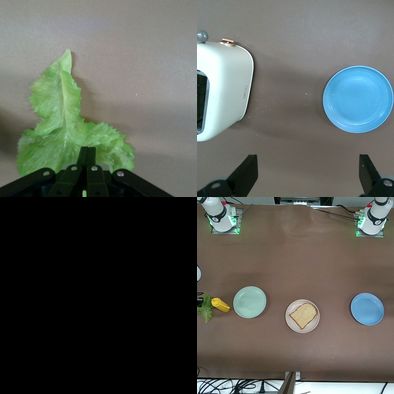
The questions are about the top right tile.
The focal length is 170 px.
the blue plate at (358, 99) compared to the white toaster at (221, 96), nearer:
white toaster
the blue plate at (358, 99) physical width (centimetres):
20.0
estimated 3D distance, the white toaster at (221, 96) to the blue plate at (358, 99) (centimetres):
35.5
